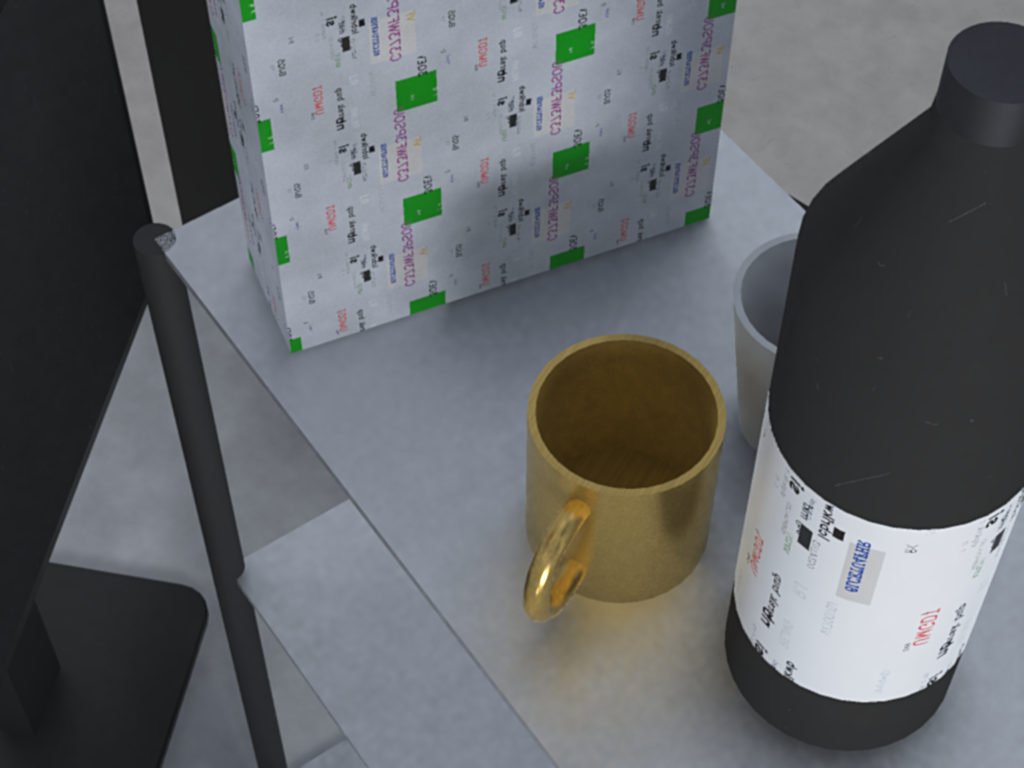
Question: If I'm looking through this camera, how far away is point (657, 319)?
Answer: About 84.5 cm.

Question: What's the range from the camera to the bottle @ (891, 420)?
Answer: About 55.8 cm.

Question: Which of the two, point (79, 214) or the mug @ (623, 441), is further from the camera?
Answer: Point (79, 214).

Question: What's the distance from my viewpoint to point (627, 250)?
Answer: About 86.8 cm.

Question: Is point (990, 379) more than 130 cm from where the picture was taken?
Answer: No.

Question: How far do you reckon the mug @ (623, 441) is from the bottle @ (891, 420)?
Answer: About 24.6 cm.

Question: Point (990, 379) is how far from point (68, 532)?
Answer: About 103.6 cm.

